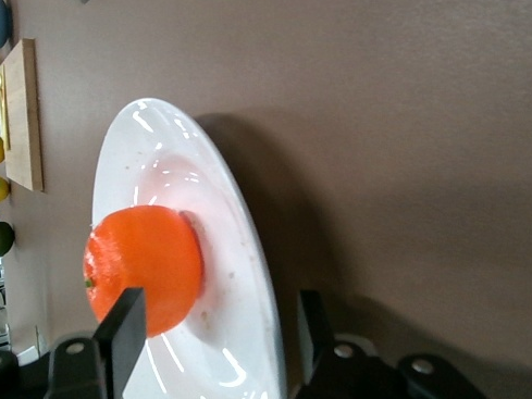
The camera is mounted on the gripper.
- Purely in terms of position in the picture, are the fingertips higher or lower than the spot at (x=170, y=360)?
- higher
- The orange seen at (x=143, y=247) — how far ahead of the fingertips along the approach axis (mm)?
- 59 mm
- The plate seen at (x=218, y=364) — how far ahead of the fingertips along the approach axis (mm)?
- 66 mm
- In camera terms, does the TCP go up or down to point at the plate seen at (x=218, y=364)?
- down
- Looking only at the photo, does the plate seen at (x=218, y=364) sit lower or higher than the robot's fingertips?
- lower
